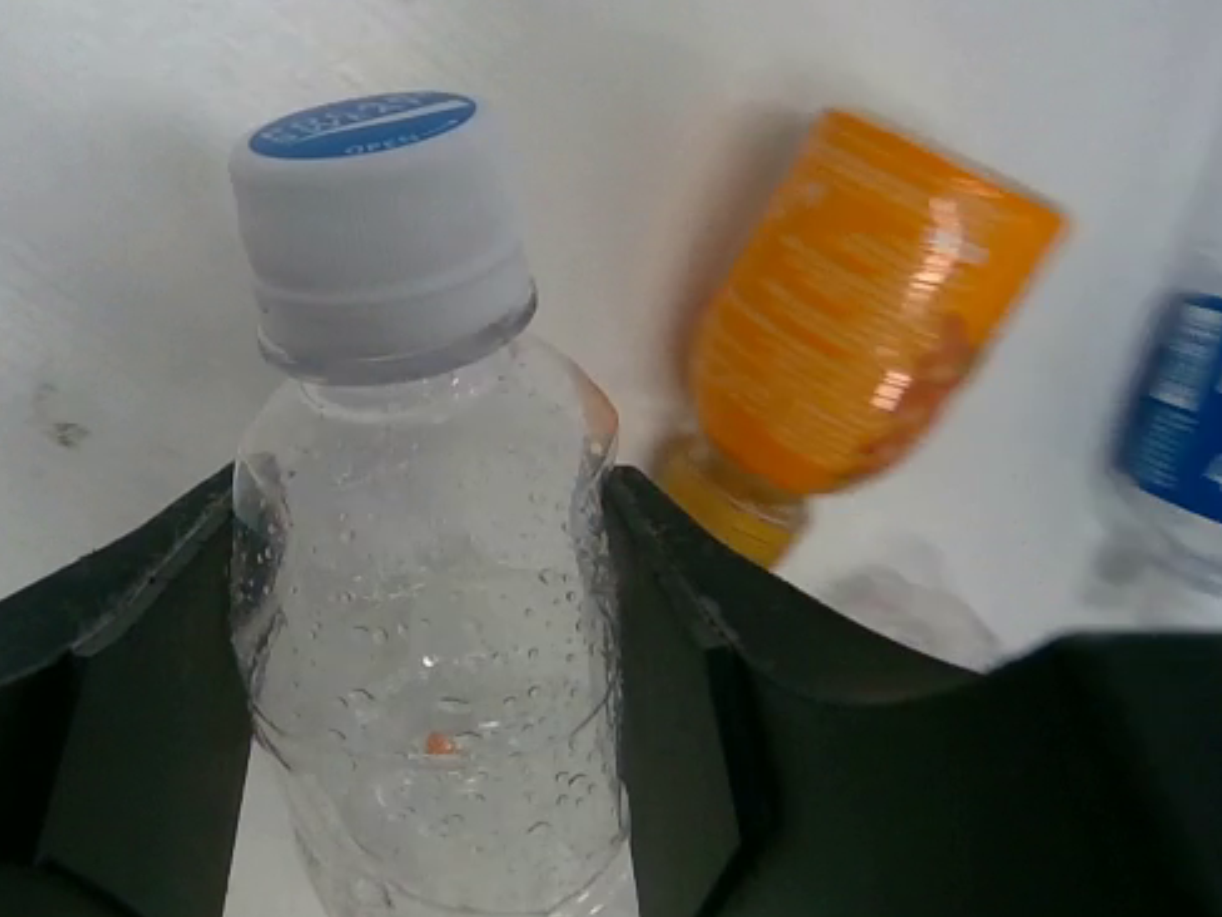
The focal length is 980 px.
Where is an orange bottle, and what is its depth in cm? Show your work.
Position in the image: (892, 254)
Opposite edges: (727, 282), (942, 405)
Apparent size = √((942 - 727)² + (405 - 282)²) = 248 px
Physical size ≈ 5.7 cm
Depth = focal length × physical size / apparent size = 980 × 5.7 / 248 = 22.5 cm
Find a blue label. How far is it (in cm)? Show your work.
Position in the image: (1203, 442)
Opposite edges: (1203, 296), (1203, 514)
Apparent size = 514 - 296 = 218 px
Physical size ≈ 7.0 cm
Depth = focal length × physical size / apparent size = 980 × 7.0 / 218 = 31.5 cm
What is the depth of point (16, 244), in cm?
21.2
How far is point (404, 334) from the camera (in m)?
0.13
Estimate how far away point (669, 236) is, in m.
0.26
